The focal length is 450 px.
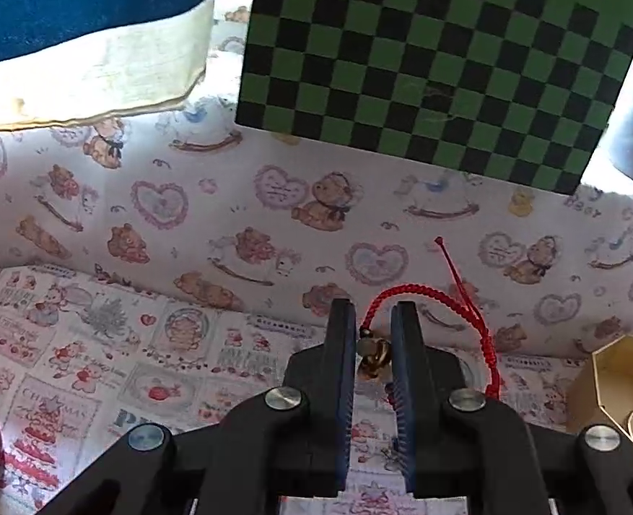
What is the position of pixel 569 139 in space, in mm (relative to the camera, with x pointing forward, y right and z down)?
(179, 119, -53)

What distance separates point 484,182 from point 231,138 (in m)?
0.136

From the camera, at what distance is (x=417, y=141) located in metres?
0.190

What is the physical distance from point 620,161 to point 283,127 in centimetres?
22.9

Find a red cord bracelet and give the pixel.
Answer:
[442, 295]

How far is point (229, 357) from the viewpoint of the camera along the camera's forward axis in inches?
10.16

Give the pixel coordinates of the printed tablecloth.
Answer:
(118, 381)

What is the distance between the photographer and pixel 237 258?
26.4 centimetres

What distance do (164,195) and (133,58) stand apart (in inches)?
3.69

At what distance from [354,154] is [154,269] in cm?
15.0

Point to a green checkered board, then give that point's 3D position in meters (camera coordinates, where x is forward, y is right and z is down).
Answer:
(442, 27), at (0.155, 0.049, -0.091)

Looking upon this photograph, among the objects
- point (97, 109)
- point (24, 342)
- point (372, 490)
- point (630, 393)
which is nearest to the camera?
point (97, 109)

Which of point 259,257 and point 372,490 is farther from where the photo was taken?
point 259,257

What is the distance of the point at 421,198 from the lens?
23.1cm

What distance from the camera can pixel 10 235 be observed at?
0.896 ft

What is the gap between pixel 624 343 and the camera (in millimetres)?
274

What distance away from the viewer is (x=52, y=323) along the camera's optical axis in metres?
0.247

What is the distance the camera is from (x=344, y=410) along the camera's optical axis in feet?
0.278

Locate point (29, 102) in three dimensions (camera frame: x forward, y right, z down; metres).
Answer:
(0.168, -0.138, -0.066)

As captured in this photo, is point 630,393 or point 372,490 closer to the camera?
point 372,490
